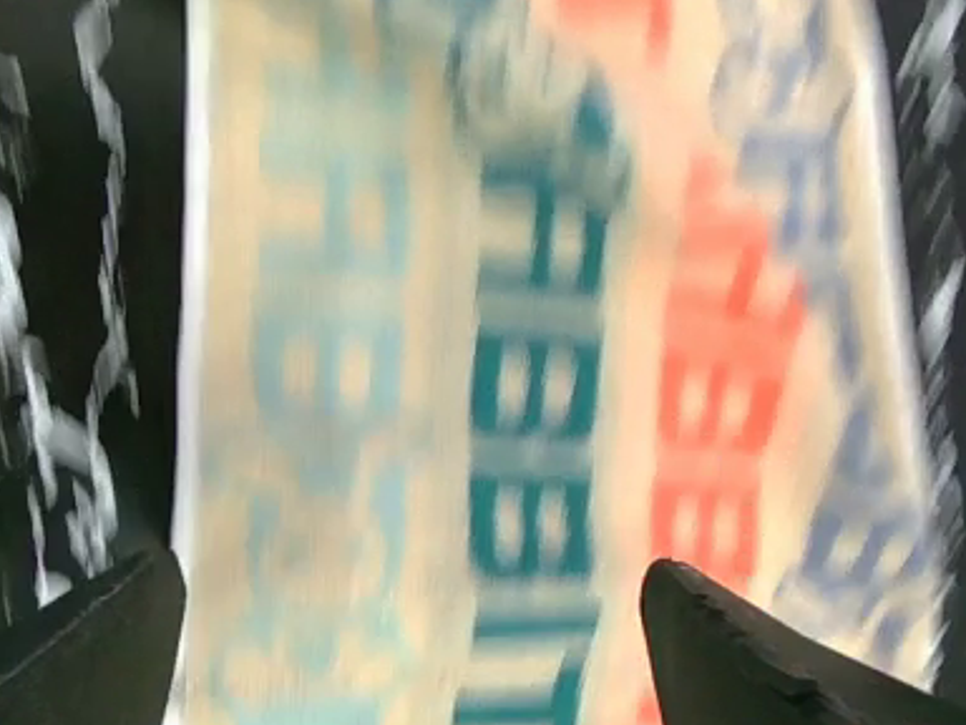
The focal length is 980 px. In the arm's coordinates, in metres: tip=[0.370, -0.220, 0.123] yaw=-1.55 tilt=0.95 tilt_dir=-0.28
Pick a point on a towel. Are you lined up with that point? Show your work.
Towel: pixel (547, 315)
Going straight down, the gripper lands at: (248, 547)
Error right in the image ≈ 0.083 m
Error up in the image ≈ 0.065 m
Image right, in the arm's axes = (cos(yaw), sin(yaw)) = (cos(-1.55), sin(-1.55)) = (0.021, -1.000)
Image up, in the arm's axes = (-sin(yaw), cos(yaw)) = (1.000, 0.021)
Move = error right * image right + error up * image up = 0.083 * (0.021, -1.000) + 0.065 * (1.000, 0.021) = (0.067, -0.082) m
New position = tip + move = (0.370, -0.220) + (0.067, -0.082) = (0.437, -0.302) m
Length of the move = sqrt(0.067^2 + (-0.082)^2) = 0.106 m
Lined up (within 0.02 m)? 0.106 >= 0.02, so no
